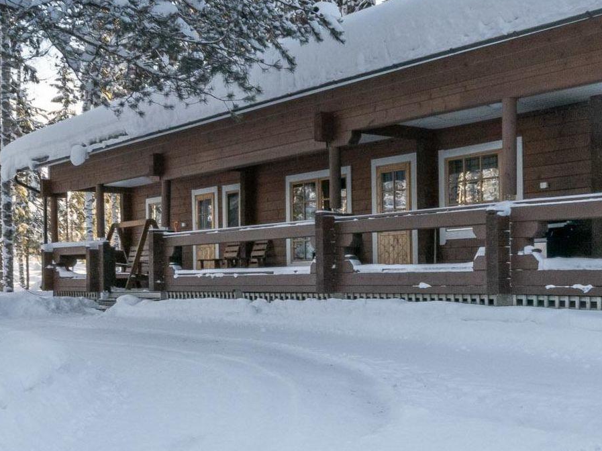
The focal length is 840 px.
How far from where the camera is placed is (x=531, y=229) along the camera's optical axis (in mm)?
10561

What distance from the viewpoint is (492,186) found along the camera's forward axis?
14.4 meters

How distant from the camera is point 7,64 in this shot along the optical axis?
1015 cm

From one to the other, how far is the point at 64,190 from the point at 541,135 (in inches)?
522

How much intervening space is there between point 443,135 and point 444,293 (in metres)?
4.51

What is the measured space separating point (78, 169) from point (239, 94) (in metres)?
7.82

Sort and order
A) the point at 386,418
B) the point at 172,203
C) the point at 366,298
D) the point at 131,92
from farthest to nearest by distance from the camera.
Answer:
the point at 172,203, the point at 366,298, the point at 131,92, the point at 386,418

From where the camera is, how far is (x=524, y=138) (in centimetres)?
1371

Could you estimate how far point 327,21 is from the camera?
31.6 feet

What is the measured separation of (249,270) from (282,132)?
8.58 ft

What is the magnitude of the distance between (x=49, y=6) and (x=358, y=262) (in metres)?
6.05

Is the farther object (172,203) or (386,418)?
(172,203)

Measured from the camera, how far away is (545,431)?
5.34 meters

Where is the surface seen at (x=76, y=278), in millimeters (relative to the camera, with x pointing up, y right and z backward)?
(-1312, -5369, -20672)

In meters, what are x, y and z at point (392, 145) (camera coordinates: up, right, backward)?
(1.45, 1.73, -15.98)

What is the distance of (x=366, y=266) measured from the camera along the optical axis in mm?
12831

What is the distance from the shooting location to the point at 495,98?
38.3 feet

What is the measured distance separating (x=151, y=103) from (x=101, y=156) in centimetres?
1117

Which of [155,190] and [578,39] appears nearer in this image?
[578,39]

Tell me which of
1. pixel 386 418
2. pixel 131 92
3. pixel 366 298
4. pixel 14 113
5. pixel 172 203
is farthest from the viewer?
pixel 14 113

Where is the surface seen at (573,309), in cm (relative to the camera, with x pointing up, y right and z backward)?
(-99, 322, -976)

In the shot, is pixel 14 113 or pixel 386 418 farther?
pixel 14 113

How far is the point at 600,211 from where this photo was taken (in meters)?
9.64
